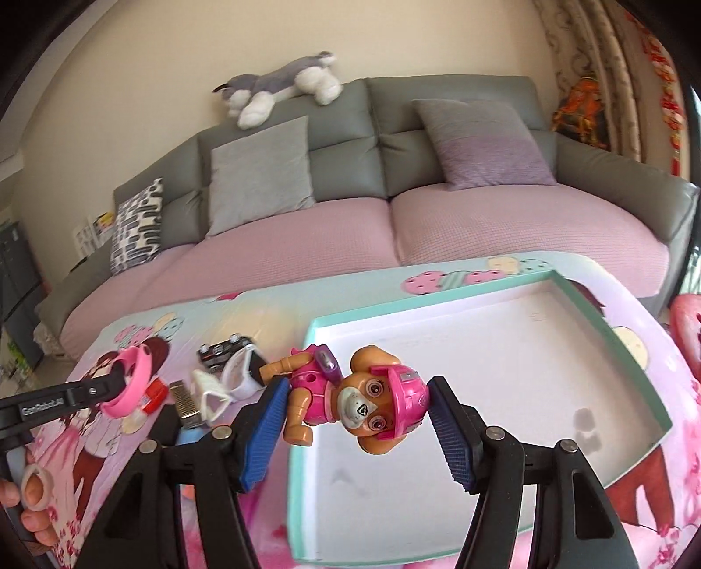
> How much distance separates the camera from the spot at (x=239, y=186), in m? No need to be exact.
Around 0.78 metres.
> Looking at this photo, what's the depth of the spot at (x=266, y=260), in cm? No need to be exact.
Around 54 centimetres.
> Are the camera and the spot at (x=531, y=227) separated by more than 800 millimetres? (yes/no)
No.
